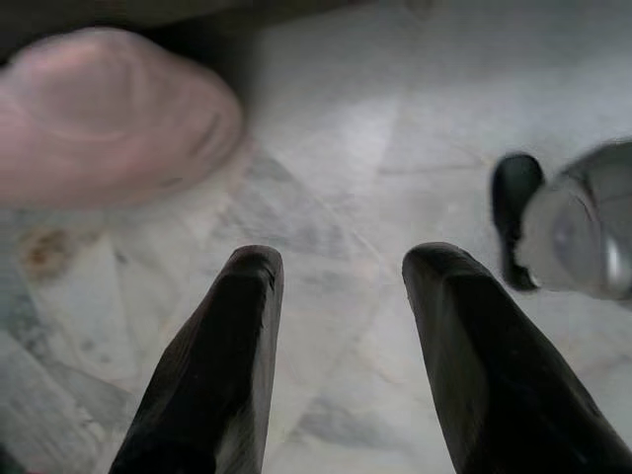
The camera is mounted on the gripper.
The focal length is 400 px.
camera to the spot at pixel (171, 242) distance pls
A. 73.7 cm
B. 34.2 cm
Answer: A.
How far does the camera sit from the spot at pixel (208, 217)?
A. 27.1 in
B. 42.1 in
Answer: A.
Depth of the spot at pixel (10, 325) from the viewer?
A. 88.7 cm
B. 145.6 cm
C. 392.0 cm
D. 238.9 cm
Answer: A.
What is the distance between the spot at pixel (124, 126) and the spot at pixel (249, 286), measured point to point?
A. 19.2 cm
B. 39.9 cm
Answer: B.
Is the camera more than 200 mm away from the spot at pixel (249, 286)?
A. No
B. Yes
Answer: A.
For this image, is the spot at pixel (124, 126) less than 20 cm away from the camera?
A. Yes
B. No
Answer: B.
